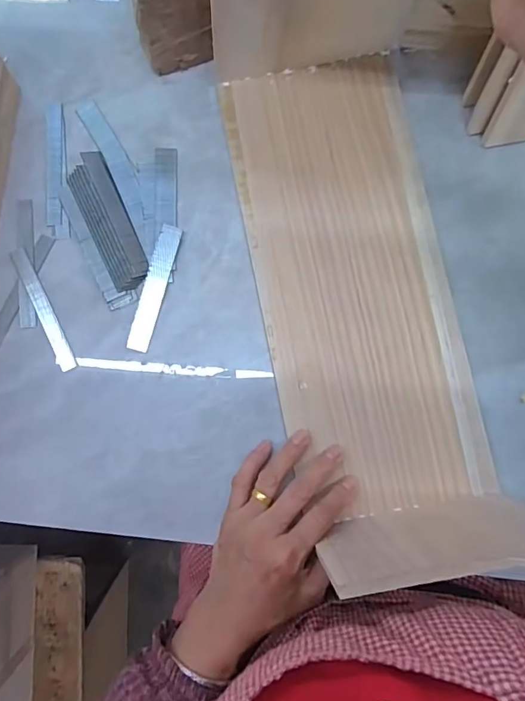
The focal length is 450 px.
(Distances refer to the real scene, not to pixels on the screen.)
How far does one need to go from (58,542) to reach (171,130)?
88.2cm

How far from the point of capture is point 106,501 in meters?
0.364

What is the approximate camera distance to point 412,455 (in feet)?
1.230

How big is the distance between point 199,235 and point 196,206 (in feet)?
0.087

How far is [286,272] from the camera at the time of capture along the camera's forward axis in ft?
1.259

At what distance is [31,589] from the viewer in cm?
56.6

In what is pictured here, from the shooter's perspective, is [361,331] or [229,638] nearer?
[229,638]

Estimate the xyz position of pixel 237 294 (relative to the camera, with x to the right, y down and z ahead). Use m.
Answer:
(-0.023, -0.049, 0.386)

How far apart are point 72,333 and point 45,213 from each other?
112 mm

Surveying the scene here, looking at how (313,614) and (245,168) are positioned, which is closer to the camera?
(313,614)

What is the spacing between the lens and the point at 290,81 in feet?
1.303

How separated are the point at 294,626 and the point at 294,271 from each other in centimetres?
27.8

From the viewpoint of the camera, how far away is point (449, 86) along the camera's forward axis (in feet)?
1.362

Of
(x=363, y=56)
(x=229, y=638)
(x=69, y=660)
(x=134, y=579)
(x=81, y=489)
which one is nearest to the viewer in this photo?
(x=229, y=638)

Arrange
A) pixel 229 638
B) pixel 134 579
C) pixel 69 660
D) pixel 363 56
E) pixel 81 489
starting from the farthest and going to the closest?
pixel 134 579, pixel 69 660, pixel 363 56, pixel 81 489, pixel 229 638

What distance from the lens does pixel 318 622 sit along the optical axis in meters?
0.348

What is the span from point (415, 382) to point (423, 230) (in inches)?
5.05

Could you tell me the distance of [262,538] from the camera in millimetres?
328

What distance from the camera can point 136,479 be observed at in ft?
1.203

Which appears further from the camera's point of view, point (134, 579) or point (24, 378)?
point (134, 579)

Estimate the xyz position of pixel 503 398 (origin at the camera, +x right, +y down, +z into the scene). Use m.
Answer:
(0.195, 0.039, 0.392)

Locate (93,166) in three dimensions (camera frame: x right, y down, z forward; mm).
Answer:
(-151, -164, 381)

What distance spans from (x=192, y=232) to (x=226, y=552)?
264 mm
